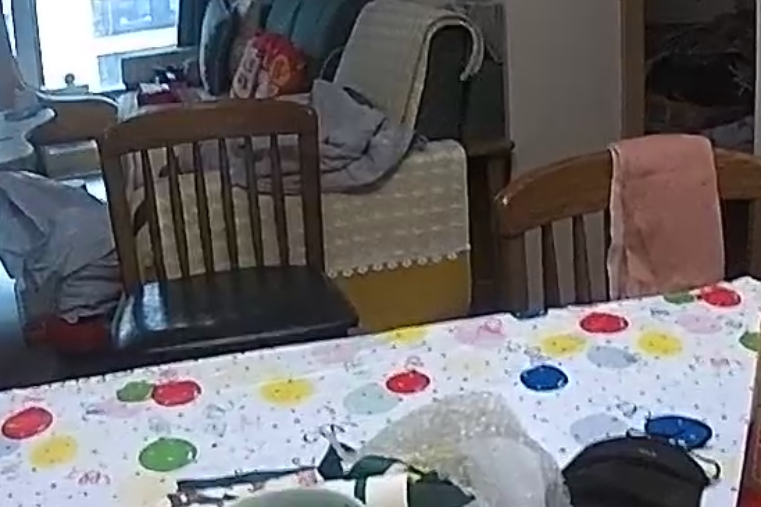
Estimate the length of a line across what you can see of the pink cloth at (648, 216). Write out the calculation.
Physical size: about 15.5 cm
Endpoints: (608, 216), (720, 216)
Size in pixels = 720 - 608 = 112 px
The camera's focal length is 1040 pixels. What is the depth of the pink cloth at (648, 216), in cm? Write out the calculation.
Distance from the camera = focal length * physical size / size in pixels = 1040 * 15.5 / 112 = 143.9 cm
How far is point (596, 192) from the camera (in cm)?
137.0
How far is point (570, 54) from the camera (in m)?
2.366
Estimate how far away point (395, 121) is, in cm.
220.4
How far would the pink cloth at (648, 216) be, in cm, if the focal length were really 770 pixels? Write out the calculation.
Distance from the camera = focal length * physical size / size in pixels = 770 * 15.5 / 112 = 106.6 cm
